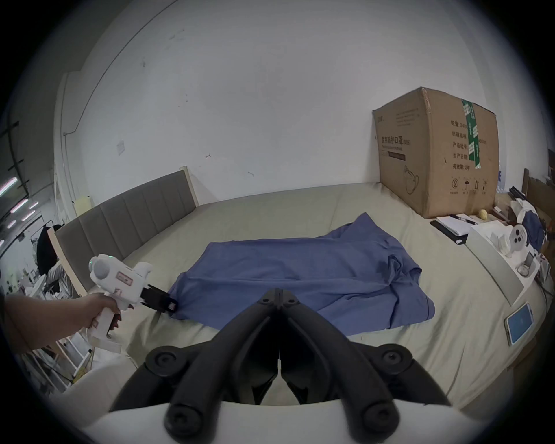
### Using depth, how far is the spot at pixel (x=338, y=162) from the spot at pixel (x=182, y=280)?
1.086 m.

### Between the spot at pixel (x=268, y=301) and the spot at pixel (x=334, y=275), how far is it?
0.299 m.

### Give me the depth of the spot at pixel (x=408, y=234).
0.413 m.

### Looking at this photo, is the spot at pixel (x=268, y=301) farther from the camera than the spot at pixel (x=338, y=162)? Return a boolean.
False

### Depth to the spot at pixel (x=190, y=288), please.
0.395 m.

